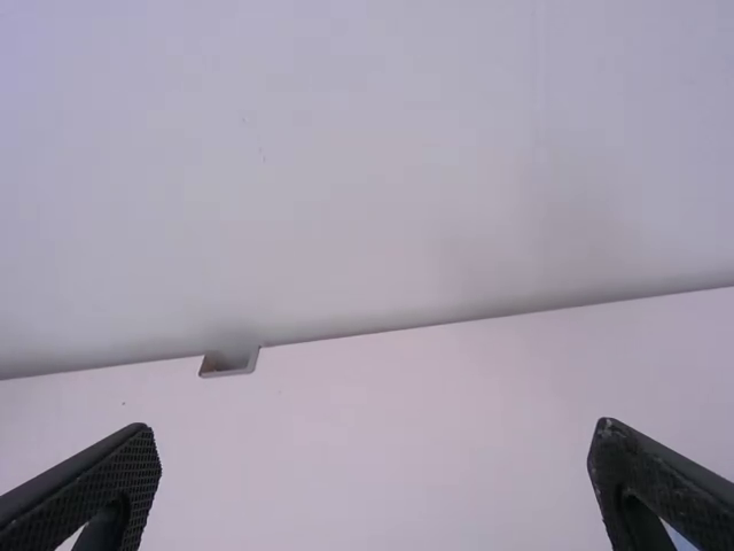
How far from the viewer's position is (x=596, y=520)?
0.294 meters

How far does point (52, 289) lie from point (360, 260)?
13.06 inches

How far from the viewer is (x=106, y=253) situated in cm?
43.3

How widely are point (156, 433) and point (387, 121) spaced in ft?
1.171

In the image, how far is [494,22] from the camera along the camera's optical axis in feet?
0.942

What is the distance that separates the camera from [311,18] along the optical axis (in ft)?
0.961

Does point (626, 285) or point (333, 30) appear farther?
point (626, 285)

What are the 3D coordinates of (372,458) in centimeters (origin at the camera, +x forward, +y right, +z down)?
(36.3, 0.3, 14.3)

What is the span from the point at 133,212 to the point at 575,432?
41.2 cm

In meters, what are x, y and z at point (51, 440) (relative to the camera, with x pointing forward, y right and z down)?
(0.455, -0.324, 0.163)

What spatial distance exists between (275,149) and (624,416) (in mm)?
338

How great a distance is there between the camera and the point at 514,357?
0.399 metres

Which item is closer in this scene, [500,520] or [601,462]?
[601,462]

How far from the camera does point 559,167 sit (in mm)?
349

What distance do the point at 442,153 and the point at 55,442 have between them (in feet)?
1.540

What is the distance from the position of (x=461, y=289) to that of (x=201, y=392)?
281 mm

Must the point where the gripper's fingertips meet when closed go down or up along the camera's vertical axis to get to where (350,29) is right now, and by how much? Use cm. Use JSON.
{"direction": "up", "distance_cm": 20.1}

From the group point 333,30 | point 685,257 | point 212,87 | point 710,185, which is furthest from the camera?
point 685,257

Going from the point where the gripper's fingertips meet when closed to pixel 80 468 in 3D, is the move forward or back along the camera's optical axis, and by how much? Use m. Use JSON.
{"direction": "back", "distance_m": 0.023}

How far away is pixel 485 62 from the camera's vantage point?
0.995 feet

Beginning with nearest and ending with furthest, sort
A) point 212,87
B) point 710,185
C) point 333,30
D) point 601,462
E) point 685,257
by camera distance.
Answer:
point 601,462 → point 333,30 → point 212,87 → point 710,185 → point 685,257

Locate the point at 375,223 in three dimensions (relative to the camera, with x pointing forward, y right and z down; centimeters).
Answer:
(39.3, 0.6, -5.0)

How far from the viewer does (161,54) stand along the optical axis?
31.3 centimetres

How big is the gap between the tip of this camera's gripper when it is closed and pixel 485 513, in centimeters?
26.6

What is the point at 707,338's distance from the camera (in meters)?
0.368

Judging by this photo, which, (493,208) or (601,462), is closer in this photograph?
(601,462)

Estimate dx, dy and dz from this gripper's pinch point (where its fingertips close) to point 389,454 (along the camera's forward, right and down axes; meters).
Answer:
(0.267, 0.016, 0.105)
